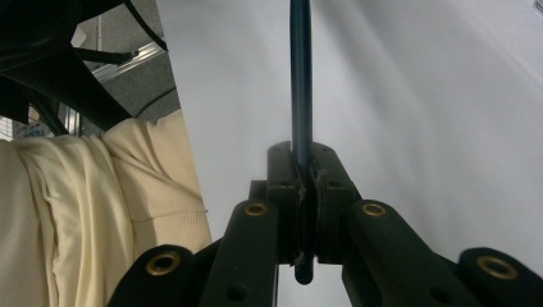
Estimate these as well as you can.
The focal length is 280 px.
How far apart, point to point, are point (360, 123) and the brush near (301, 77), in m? 0.152 m
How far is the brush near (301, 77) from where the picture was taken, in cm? 8.7 cm
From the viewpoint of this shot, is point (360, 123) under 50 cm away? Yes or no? yes
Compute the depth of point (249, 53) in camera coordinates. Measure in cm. 28.6 cm
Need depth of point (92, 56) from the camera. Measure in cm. 129.3 cm
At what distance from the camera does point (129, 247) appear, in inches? 10.1 in
